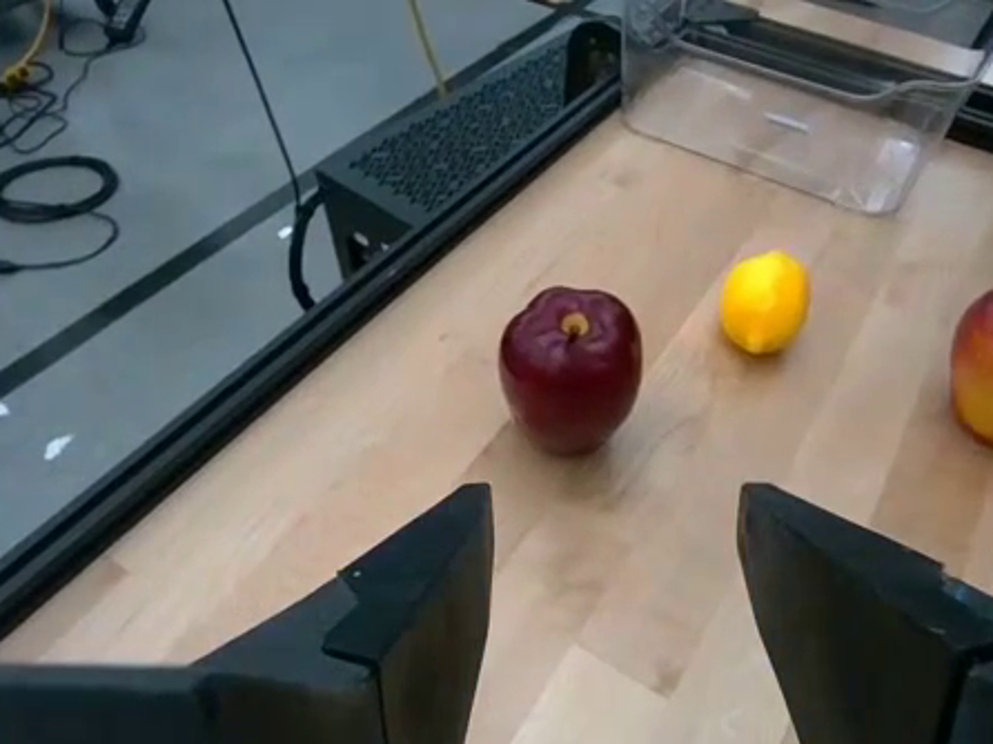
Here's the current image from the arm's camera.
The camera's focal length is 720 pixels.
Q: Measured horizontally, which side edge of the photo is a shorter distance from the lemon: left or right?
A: right
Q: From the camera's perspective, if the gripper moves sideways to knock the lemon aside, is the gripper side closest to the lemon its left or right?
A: right
